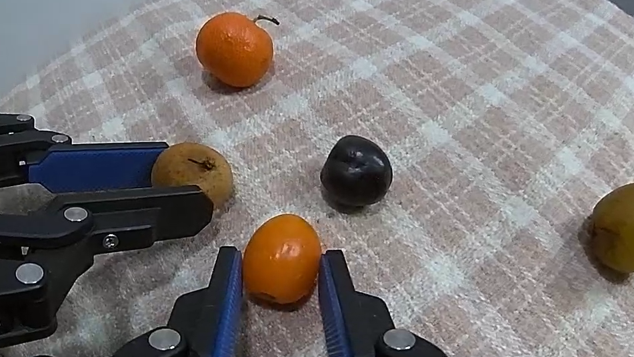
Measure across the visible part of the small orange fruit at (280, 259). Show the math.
True size ~ 3.0 cm
Edge pixels: (271, 306), (290, 213)
Size in pixels = sqrt((290 - 271)**2 + (306 - 213)**2) = 95 px
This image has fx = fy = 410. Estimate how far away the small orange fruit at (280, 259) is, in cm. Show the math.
Depth = focal length * true size / size in pixels = 410 * 3.0 / 95 = 12.9 cm
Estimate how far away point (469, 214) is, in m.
0.137
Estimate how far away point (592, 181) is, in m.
0.132
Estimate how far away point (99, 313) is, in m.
0.134
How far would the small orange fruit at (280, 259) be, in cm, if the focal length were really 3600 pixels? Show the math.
Depth = focal length * true size / size in pixels = 3600 * 3.0 / 95 = 113.7 cm
